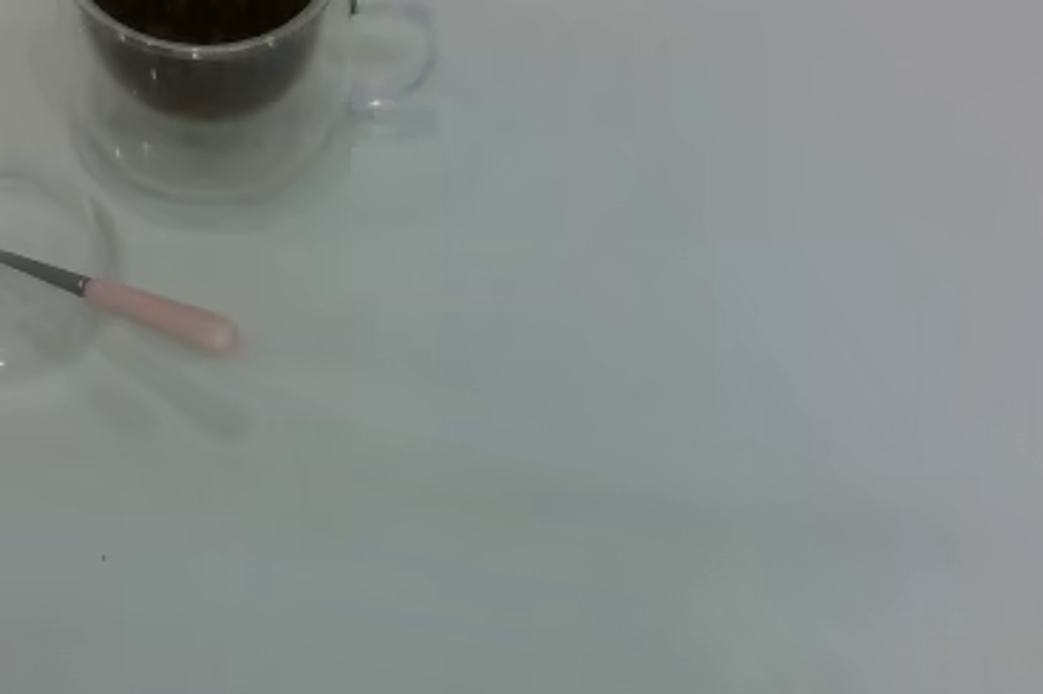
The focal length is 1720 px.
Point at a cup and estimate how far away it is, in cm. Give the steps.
Location: (196, 123)
Edges: (58, 38), (432, 38)
Size in the image = 432 - 58 = 374 px
Actual size ≈ 13.5 cm
Depth = focal length × actual size / size in the image = 1720 × 13.5 / 374 = 62.1 cm
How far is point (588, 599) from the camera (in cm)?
52.4
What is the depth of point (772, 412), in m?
0.561
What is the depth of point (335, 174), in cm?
59.9
